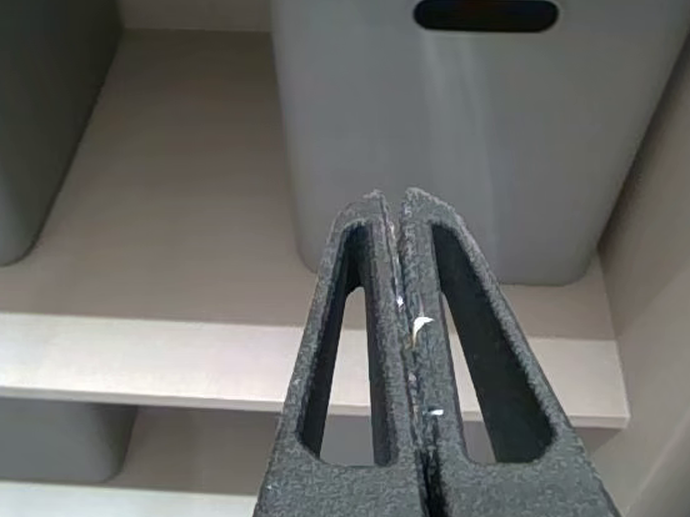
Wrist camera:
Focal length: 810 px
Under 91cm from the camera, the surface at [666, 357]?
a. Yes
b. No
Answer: a.
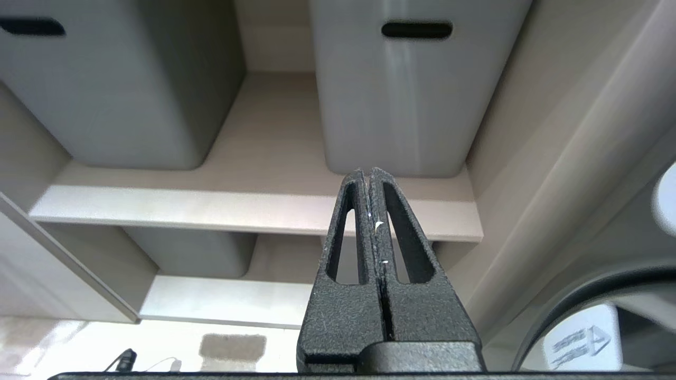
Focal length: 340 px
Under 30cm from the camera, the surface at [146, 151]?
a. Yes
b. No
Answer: b.
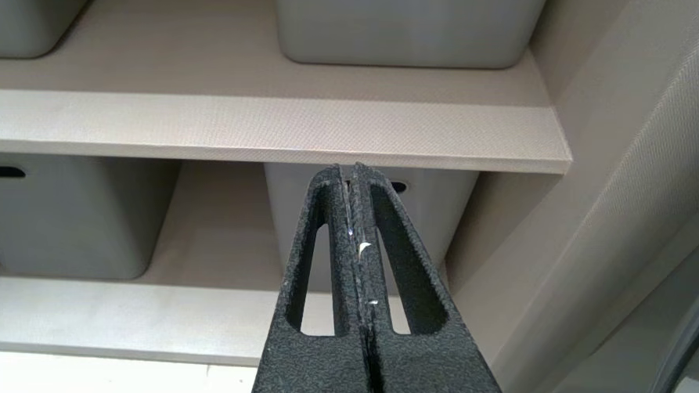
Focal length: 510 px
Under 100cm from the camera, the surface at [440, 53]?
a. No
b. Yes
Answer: b.
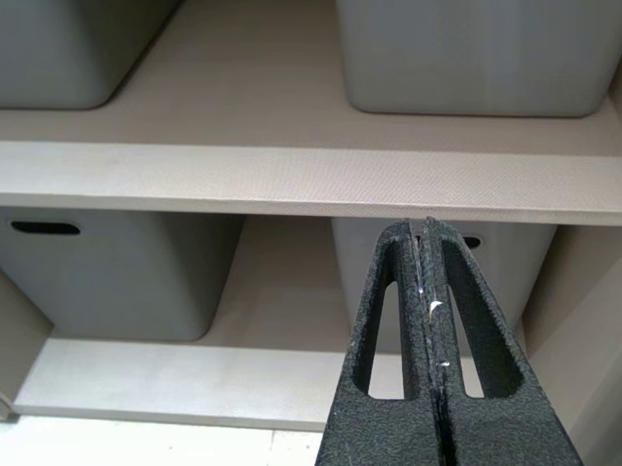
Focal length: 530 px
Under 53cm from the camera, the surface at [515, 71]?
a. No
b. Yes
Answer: b.
